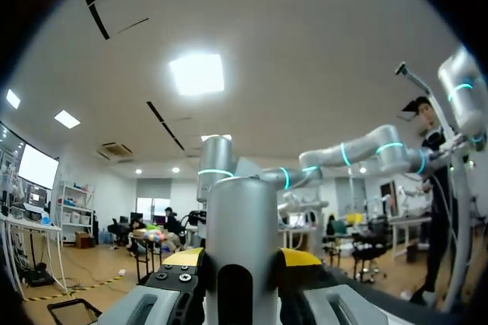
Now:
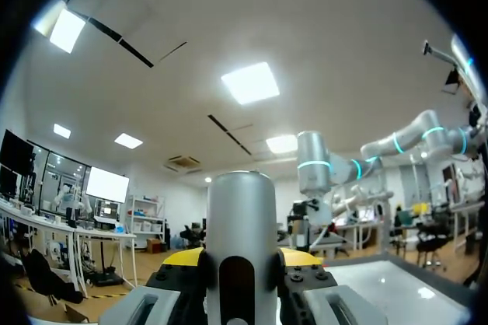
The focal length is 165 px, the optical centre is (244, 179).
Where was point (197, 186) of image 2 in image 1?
[126, 177]
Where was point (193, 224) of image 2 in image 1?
[122, 218]
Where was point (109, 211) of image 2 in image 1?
[37, 197]
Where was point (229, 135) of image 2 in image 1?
[164, 126]
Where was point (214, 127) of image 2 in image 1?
[151, 116]
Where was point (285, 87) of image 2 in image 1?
[231, 84]
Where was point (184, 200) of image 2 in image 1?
[113, 192]
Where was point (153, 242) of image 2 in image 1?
[81, 236]
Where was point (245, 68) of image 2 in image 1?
[196, 57]
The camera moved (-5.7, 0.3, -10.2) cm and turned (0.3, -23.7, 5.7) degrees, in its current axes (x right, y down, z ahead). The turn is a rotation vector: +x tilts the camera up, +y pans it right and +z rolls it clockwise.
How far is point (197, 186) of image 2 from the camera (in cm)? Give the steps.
In image 1: (126, 177)
Lens distortion: too large to triangulate
Estimated depth ≈ 600.3 cm
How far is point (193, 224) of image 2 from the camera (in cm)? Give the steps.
In image 1: (122, 218)
Lens distortion: too large to triangulate
Estimated depth ≈ 548.8 cm
